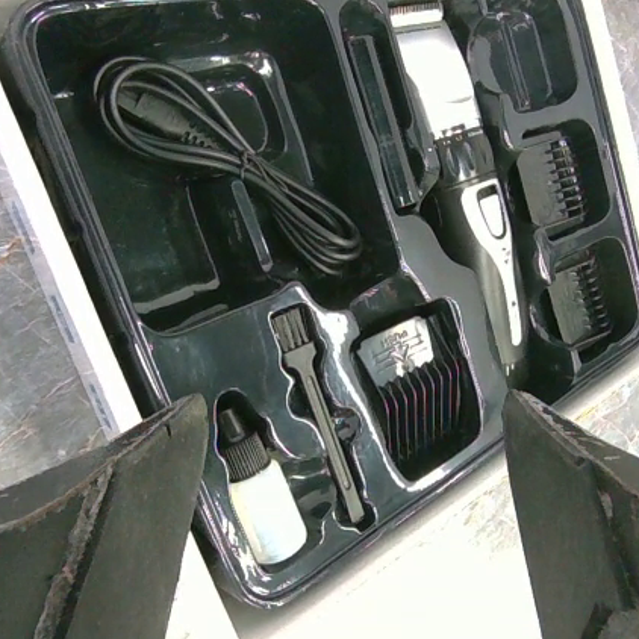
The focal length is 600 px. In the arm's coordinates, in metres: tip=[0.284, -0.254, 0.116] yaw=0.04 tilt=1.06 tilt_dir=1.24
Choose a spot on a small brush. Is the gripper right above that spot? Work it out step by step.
Small brush: pixel (289, 326)
Where the gripper would land: (267, 402)
Error right in the image ≈ 0.008 m
Error up in the image ≈ 0.025 m
Image right, in the arm's axes = (cos(yaw), sin(yaw)) = (cos(0.04), sin(0.04)) = (0.999, 0.040)
Image up, in the arm's axes = (-sin(yaw), cos(yaw)) = (-0.040, 0.999)
Move = error right × image right + error up × image up = 0.008 × (0.999, 0.040) + 0.025 × (-0.040, 0.999) = (0.007, 0.025) m
Target = tip + move = (0.284, -0.254) + (0.007, 0.025) = (0.291, -0.229) m
Length of the move = √(0.007² + 0.025²) = 0.026 m
Lined up (within 0.02 m)? 0.026 ≥ 0.02, so no
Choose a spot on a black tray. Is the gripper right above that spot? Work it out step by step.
Black tray: pixel (190, 273)
Where the gripper would land: (267, 402)
Error right in the image ≈ -0.016 m
Error up in the image ≈ 0.047 m
Image right, in the arm's axes = (cos(yaw), sin(yaw)) = (cos(0.04), sin(0.04)) = (0.999, 0.040)
Image up, in the arm's axes = (-sin(yaw), cos(yaw)) = (-0.040, 0.999)
Move = error right × image right + error up × image up = -0.016 × (0.999, 0.040) + 0.047 × (-0.040, 0.999) = (-0.018, 0.046) m
Target = tip + move = (0.284, -0.254) + (-0.018, 0.046) = (0.266, -0.208) m
Length of the move = √((-0.018)² + 0.046²) = 0.049 m
Lined up (within 0.02 m)? 0.049 ≥ 0.02, so no
